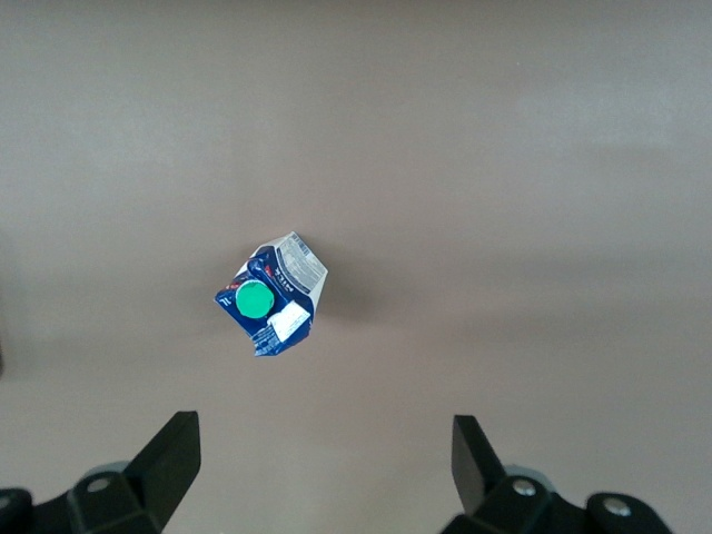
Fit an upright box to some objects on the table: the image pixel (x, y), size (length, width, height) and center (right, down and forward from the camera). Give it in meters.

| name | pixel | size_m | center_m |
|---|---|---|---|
| blue milk carton | [275, 296] | [0.084, 0.068, 0.195] | [-0.078, 0.017, 0.475] |

